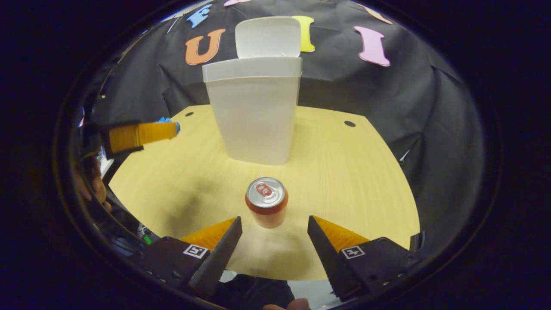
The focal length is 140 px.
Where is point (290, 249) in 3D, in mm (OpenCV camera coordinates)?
(24, 182, 200)

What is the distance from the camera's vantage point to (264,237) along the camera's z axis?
21.7cm

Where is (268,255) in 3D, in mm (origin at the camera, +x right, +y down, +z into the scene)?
(-14, 193, 189)

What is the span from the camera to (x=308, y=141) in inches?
17.09

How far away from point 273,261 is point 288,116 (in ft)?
1.02

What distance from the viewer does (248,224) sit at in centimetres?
23.8

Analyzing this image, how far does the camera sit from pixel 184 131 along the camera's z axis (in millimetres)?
484

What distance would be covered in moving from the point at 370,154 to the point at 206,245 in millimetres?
495

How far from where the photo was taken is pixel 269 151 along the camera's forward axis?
32.8 cm

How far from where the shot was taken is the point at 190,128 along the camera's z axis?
506 mm

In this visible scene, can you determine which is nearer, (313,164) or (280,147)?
(280,147)

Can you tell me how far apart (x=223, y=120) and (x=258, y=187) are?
19.4 cm

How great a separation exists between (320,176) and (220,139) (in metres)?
0.35

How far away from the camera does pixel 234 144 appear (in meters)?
0.33

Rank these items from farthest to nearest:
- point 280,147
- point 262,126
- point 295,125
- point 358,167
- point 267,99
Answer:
point 295,125
point 358,167
point 280,147
point 262,126
point 267,99

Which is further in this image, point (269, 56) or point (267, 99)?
point (267, 99)

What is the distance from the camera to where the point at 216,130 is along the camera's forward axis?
19.02 inches

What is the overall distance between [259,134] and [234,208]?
0.19m

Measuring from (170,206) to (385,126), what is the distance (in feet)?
3.29

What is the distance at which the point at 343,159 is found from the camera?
0.37m

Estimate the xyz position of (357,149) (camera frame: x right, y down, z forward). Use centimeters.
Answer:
(27.4, -4.2, 40.7)

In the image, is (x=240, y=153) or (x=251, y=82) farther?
(x=240, y=153)

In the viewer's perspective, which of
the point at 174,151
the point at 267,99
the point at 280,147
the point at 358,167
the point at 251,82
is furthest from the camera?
the point at 174,151
